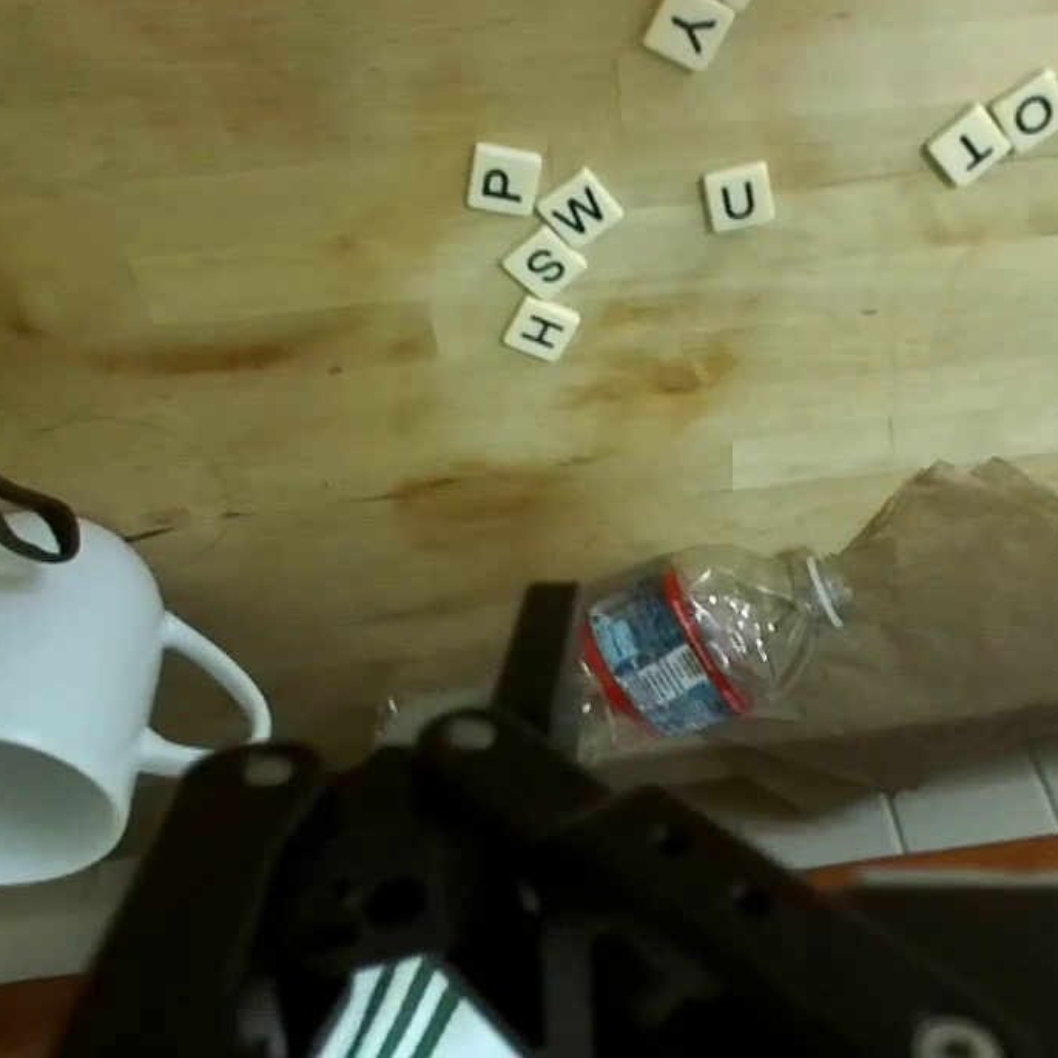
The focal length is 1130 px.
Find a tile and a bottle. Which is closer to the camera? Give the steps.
Tile: at (690, 22), depth ≈ 29.7 cm
Bottle: at (702, 628), depth ≈ 40.5 cm
Comparison: 29.7 < 40.5
Closer to the camera: tile
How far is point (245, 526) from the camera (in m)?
0.40
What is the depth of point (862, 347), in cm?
38.2
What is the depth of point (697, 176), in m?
0.33
